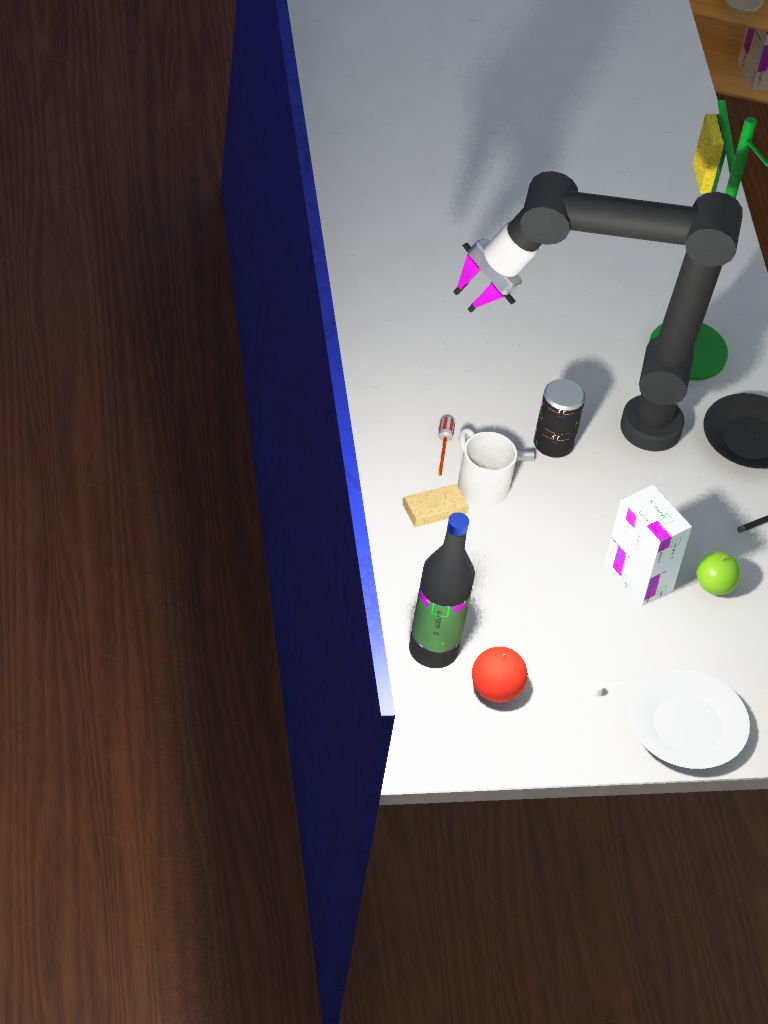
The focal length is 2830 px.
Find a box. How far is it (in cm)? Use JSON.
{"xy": [435, 505], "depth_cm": 441.2}
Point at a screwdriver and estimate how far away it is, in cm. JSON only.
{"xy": [445, 436], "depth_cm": 451.5}
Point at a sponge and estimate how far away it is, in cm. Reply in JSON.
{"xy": [709, 154], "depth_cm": 445.8}
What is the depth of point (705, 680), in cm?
425.5
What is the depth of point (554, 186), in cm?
429.9
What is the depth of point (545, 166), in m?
4.970
